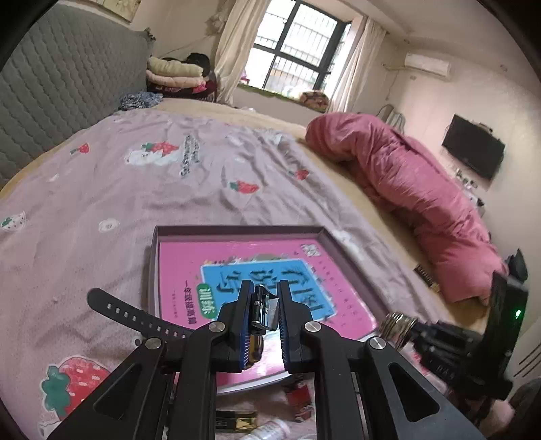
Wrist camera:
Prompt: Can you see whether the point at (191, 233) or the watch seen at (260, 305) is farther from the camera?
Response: the point at (191, 233)

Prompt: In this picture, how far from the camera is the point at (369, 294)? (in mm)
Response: approx. 294 millimeters

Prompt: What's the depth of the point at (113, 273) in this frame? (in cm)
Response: approx. 20.8 centimeters

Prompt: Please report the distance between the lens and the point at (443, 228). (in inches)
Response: approx. 18.0 inches

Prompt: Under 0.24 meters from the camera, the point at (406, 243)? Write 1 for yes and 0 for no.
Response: 0

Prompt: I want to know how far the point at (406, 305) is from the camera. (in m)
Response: approx. 0.336 meters

